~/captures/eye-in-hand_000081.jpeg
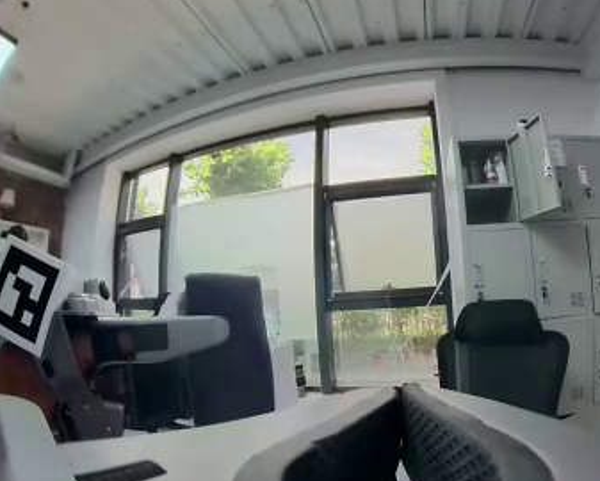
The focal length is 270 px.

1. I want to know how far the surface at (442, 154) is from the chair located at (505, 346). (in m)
The distance is about 1.3 m.
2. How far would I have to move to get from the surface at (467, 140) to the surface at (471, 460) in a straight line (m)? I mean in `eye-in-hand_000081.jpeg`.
approx 1.4 m
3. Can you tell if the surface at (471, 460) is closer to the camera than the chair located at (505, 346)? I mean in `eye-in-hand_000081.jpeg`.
yes
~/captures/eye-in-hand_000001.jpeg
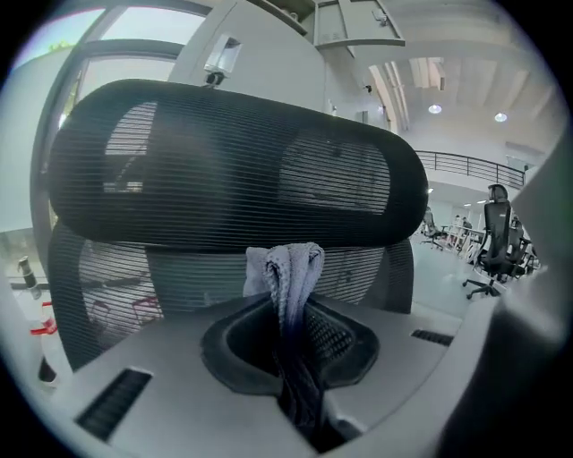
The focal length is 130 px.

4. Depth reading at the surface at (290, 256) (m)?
Close to 0.1 m.
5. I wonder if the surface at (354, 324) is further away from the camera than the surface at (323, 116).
no
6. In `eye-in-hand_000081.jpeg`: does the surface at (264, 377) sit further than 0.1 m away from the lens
yes
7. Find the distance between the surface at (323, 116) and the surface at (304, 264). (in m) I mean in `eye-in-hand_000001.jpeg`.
Looks like 0.2 m.
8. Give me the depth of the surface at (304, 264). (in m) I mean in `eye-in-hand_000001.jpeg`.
Somewhere near 0.1 m.
